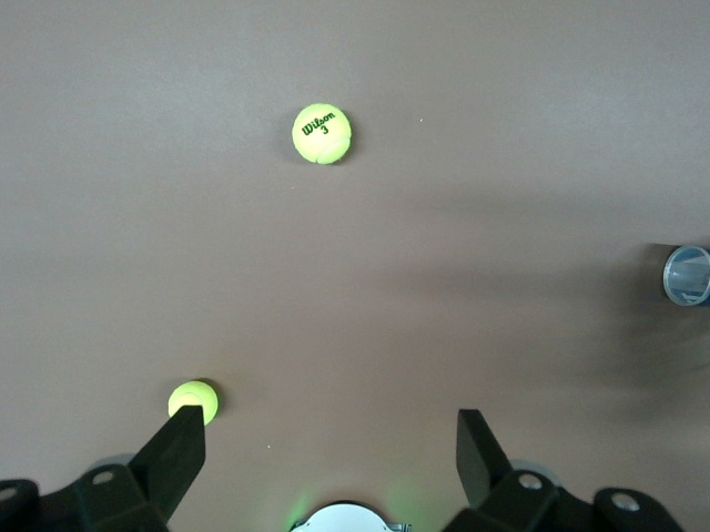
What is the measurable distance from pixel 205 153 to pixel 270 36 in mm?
163

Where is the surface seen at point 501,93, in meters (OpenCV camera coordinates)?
(0.175, -0.217, 0.523)

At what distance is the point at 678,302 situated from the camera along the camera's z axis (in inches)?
22.46

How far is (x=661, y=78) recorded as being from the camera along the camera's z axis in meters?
0.515

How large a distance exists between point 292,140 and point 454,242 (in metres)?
0.248

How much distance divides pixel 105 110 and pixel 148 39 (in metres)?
0.103

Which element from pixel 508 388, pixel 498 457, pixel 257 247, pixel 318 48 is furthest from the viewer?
pixel 508 388

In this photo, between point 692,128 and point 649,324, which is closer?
point 692,128

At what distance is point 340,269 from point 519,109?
305 mm

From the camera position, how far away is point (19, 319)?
0.614 meters

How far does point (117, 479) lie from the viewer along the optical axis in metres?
0.105

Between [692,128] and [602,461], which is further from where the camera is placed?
[602,461]

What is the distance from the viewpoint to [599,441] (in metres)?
0.657

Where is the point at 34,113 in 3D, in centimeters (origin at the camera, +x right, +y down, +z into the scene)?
(-40.7, -19.8, 53.6)

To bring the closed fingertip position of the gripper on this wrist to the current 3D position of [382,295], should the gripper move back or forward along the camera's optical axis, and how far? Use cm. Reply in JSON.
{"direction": "forward", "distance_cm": 43.3}

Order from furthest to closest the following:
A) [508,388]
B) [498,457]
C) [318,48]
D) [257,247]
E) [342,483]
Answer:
[342,483] > [508,388] > [257,247] > [318,48] > [498,457]

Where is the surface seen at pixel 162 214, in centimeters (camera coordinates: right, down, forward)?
(-26.1, -7.5, 57.0)

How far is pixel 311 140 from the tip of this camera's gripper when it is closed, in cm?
38.6

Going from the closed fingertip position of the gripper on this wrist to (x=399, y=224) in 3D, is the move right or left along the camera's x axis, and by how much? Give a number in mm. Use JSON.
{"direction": "right", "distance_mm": 65}

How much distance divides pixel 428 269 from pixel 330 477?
0.372 meters

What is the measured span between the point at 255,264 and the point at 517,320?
373 millimetres

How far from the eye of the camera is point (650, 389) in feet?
2.074

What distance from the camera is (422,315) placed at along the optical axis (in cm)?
60.4

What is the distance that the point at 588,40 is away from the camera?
1.656 feet

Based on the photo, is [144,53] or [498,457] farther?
[144,53]

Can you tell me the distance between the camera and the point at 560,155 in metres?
0.542

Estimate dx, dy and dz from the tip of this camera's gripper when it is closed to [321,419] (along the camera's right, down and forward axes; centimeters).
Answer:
(-4.6, 16.4, 48.8)
